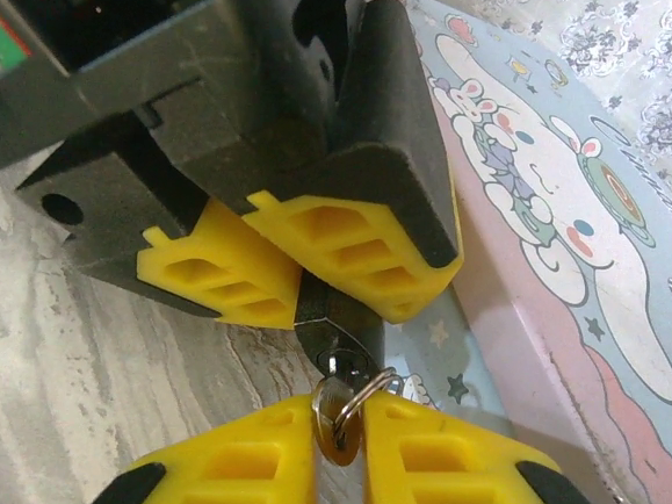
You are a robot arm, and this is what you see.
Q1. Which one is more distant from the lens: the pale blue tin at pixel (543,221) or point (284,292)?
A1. pale blue tin at pixel (543,221)

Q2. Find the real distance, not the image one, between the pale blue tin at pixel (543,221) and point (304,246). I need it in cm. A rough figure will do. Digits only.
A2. 8

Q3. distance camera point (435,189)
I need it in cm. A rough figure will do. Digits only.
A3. 7

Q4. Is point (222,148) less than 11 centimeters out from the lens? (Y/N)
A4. Y

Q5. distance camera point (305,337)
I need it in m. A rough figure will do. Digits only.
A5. 0.09

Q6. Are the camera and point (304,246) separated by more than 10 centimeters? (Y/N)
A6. N

